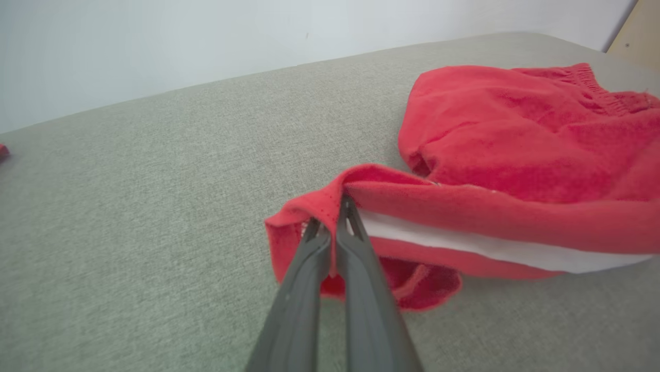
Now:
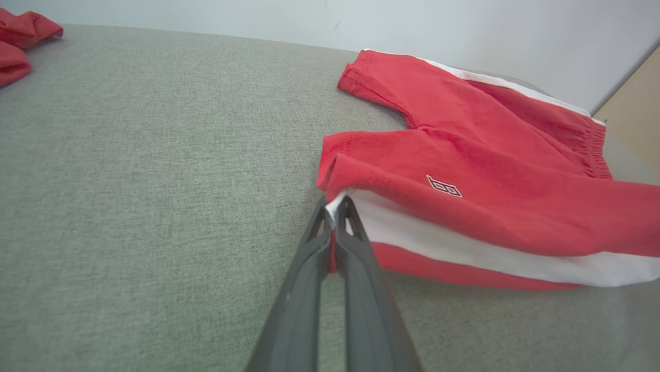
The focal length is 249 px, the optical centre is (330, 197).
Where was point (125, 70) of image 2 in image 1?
[69, 181]
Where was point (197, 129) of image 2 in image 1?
[151, 249]
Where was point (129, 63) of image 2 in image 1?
[75, 168]
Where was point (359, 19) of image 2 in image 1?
[329, 18]
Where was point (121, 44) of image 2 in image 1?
[68, 142]
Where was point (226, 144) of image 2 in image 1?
[188, 262]
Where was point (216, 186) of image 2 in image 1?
[182, 335]
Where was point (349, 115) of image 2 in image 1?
[337, 161]
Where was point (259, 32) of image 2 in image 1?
[226, 65]
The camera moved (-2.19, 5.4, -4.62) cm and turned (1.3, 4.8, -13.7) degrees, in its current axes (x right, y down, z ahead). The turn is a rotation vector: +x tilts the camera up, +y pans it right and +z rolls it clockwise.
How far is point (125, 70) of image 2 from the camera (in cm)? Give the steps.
Match in image 1: (69, 181)
Lens distortion: too large to triangulate
Estimated depth: about 20.4 cm
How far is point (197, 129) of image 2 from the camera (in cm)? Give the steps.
Match in image 1: (151, 249)
Lens distortion: small
Without the rotation = (151, 249) rotated by (-1.3, -4.8, 13.7) degrees = (108, 209)
Shift in x = 108 - 197 = -89 px
Pixels from centre = 108 - 330 = -222 px
Depth = (focal length * move right - pixels from centre * move ahead) / shift = (249 * (-2.19) - (-222) * (-4.62)) / (-89) = (-545.31 - 1025.64) / (-89) = -1570.95 / (-89) = 17.7 cm
